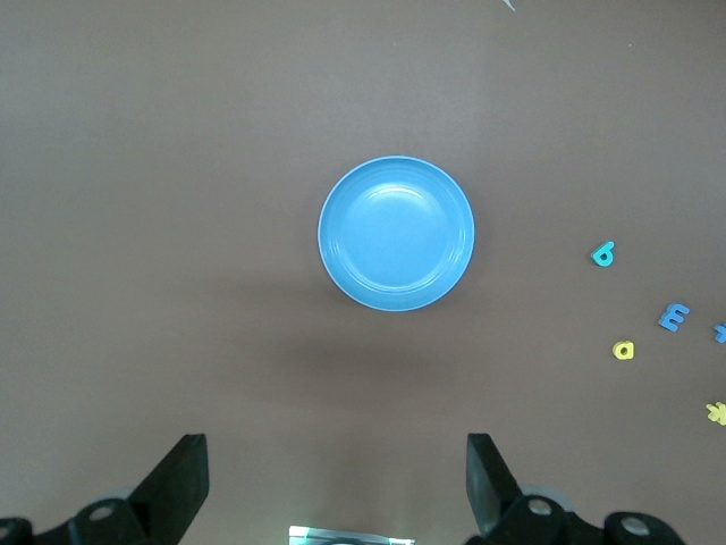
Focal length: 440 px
Could you estimate how far the blue plate is from the camera in inches?
Answer: ~22.4 in
width of the blue plate in inches?
Answer: ~7.7 in
